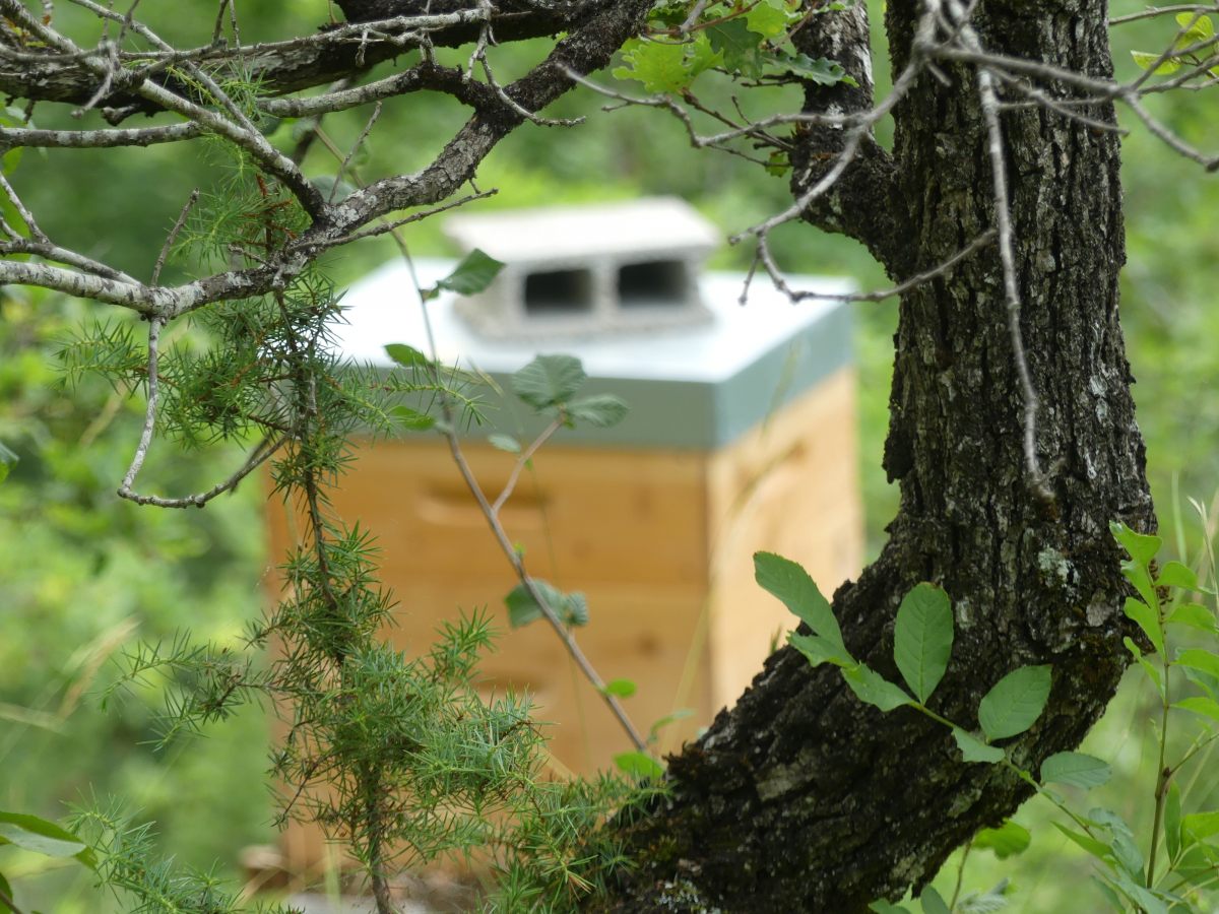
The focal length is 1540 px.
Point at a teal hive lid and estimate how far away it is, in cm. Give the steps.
Location: (629, 366)
Endpoints: (336, 336), (848, 362)
Size in the image = sqrt((848 - 336)^2 + (362 - 336)^2) = 513 px
True size: about 48.9 cm
Distance = focal length * true size / size in the image = 1540 * 48.9 / 513 = 146.8 cm
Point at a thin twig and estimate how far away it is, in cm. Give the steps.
Location: (500, 529)
Endpoints: (394, 233), (639, 748)
Size in the image = sqrt((639 - 394)^2 + (748 - 233)^2) = 570 px
True size: about 30.7 cm
Distance = focal length * true size / size in the image = 1540 * 30.7 / 570 = 82.9 cm
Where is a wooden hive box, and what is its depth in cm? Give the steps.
Location: (621, 505)
Endpoints: (274, 553), (854, 421)
Size in the image = sqrt((854 - 274)^2 + (553 - 421)^2) = 595 px
True size: about 55.2 cm
Distance = focal length * true size / size in the image = 1540 * 55.2 / 595 = 142.9 cm
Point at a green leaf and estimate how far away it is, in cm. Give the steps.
Location: (922, 639)
Endpoints: (919, 701), (926, 583)
Size in the image = sqrt((926 - 919)^2 + (701 - 583)^2) = 118 px
True size: about 5.1 cm
Distance = focal length * true size / size in the image = 1540 * 5.1 / 118 = 66.6 cm
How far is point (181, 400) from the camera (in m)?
0.68
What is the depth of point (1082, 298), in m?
0.67
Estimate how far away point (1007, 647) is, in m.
0.69
